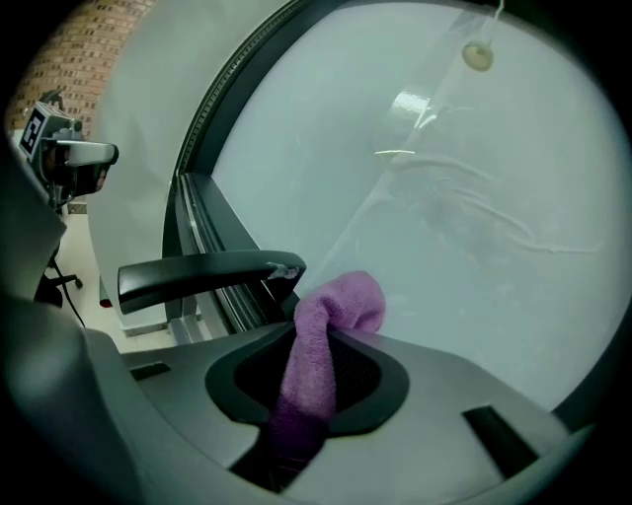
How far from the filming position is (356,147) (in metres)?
0.132

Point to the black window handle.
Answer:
(201, 277)

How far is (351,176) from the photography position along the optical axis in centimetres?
13.8

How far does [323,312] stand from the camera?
100 mm

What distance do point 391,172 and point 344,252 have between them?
0.087m

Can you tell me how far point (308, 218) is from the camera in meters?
0.166

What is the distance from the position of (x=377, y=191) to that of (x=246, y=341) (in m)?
0.149

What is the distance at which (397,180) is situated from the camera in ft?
0.376

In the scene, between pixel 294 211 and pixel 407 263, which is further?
pixel 294 211

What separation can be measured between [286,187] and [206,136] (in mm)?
318

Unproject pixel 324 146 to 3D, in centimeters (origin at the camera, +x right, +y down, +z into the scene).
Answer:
(0.9, -12.1, 15.3)

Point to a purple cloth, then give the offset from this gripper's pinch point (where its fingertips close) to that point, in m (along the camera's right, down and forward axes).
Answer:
(313, 354), offset (0.005, 0.015, -0.020)

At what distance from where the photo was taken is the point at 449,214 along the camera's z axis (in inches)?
3.68

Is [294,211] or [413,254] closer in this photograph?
[413,254]

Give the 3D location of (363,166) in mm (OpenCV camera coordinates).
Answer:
(46, -82, 130)

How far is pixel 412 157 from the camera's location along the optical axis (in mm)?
106

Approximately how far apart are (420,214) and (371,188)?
4.9cm

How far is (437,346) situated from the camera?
3.76 inches

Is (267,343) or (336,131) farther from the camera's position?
(336,131)
